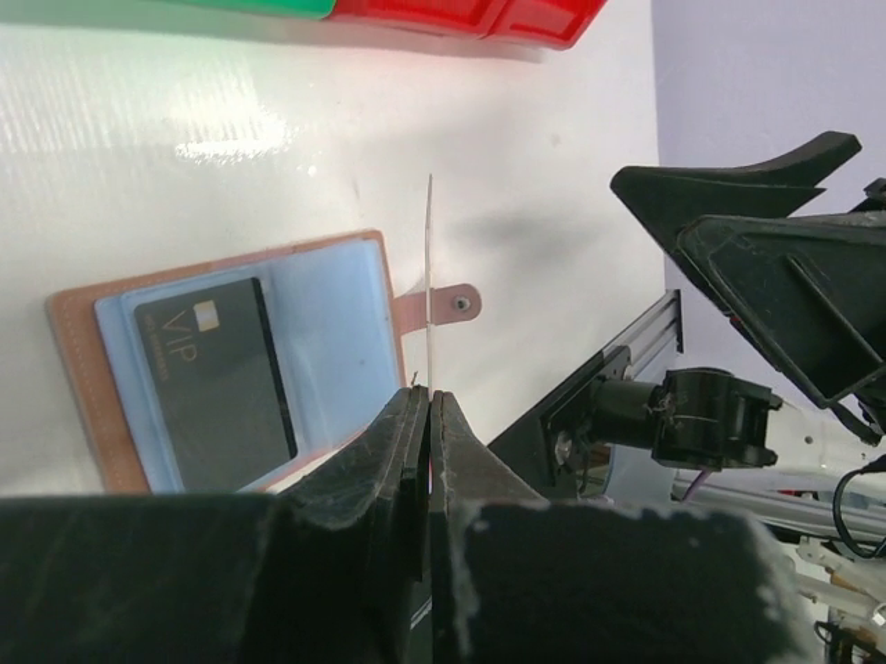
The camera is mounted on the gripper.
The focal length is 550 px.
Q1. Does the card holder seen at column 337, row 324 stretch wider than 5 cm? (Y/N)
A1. Y

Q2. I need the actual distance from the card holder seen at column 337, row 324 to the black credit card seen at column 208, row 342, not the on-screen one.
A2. 6.7 cm

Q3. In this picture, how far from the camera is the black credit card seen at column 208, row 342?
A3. 21.8 cm

